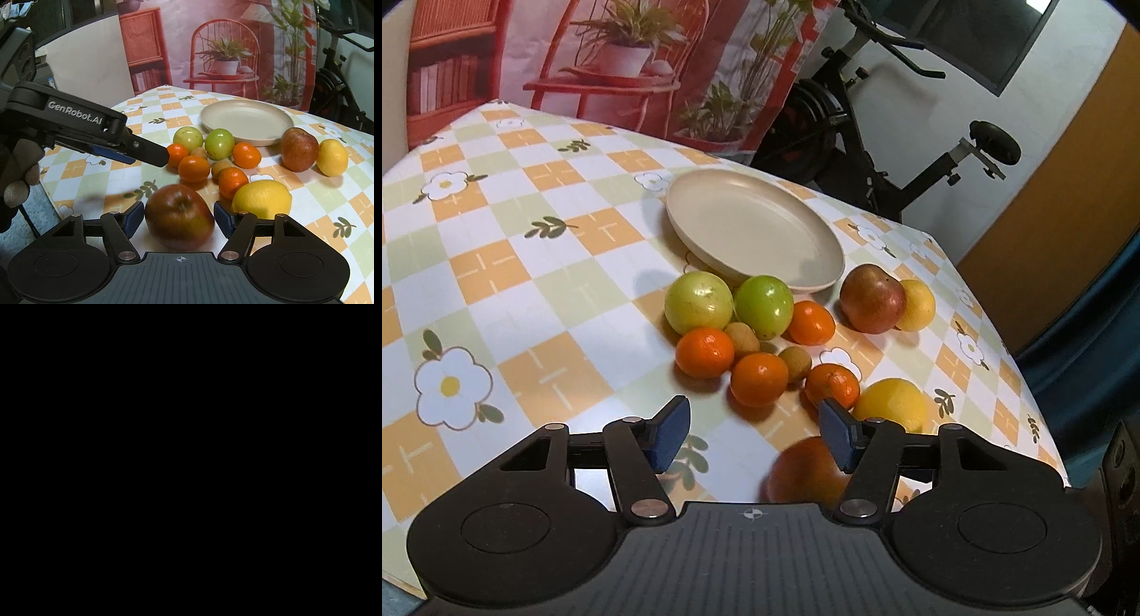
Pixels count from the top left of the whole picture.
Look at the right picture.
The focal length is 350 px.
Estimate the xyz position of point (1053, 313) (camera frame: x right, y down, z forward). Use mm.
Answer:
(824, -21, 711)

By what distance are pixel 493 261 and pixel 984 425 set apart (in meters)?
0.515

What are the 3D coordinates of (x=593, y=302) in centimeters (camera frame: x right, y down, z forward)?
(-11.5, -1.4, 23.7)

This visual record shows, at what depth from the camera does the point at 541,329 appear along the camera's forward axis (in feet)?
0.671

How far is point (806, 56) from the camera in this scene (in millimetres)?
1054

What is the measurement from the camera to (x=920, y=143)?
126.6 centimetres

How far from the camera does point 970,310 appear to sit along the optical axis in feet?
1.691

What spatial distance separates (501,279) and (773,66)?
3.943 ft

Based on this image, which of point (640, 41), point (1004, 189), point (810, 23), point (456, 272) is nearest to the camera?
point (456, 272)

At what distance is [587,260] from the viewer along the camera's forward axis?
0.259 metres

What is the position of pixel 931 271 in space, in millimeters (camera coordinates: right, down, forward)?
(300, -82, 537)

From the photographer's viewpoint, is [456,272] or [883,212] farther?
[883,212]

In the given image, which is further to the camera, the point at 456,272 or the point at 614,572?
the point at 456,272

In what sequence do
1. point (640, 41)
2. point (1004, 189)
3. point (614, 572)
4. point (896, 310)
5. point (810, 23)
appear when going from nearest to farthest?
point (614, 572), point (896, 310), point (640, 41), point (810, 23), point (1004, 189)

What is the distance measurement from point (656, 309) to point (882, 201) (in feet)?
3.921

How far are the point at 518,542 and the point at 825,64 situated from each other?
1.582 m

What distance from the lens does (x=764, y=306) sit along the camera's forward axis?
0.255 m

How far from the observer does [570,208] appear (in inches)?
11.37

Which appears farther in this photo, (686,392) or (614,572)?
(686,392)

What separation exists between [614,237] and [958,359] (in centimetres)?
41.2

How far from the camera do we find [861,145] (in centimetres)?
119.4

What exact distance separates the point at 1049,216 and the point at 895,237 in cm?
55.0

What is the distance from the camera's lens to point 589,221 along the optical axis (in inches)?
11.32
